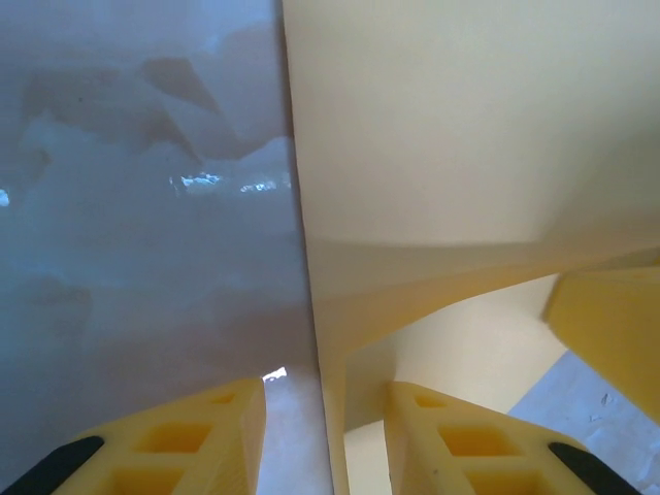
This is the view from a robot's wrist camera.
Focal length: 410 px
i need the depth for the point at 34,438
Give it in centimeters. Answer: The point at 34,438 sits about 8 cm away.
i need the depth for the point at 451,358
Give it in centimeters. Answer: The point at 451,358 sits about 13 cm away.
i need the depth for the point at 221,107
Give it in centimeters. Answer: The point at 221,107 sits about 8 cm away.
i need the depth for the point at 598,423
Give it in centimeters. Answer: The point at 598,423 sits about 19 cm away.
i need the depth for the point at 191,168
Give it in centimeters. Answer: The point at 191,168 sits about 8 cm away.
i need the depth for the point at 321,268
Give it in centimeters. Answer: The point at 321,268 sits about 10 cm away.
